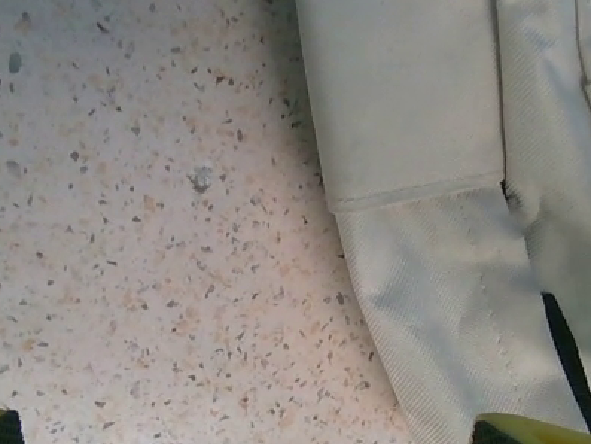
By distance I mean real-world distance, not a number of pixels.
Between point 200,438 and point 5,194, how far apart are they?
0.102 metres

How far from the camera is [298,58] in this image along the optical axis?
0.653 feet

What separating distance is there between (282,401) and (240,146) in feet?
0.304

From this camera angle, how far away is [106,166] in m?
0.166

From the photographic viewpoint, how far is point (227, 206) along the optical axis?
7.46 inches

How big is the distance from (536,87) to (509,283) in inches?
2.48

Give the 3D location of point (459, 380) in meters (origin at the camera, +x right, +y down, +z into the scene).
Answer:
(0.053, 0.052, 0.195)

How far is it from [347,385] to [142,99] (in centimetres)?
13.2

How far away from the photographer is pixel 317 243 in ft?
0.692

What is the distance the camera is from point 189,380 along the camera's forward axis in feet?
0.617

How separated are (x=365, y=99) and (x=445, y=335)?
81 millimetres

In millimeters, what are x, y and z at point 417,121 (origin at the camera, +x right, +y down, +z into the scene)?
(37, -31, 183)

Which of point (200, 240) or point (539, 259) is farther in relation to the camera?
point (539, 259)

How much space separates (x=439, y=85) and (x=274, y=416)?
0.412ft

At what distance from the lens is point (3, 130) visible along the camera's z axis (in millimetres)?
149

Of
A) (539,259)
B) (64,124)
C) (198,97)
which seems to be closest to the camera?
(64,124)

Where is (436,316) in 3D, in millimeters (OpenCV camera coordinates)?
(45, 31, 193)

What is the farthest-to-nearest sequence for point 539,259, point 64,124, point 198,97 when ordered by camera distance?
point 539,259 > point 198,97 > point 64,124

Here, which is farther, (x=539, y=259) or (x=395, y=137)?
(x=539, y=259)

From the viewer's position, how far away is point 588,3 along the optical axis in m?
0.188

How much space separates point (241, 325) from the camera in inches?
7.75

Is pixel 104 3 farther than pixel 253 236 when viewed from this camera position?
No

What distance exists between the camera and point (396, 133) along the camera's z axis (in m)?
0.181
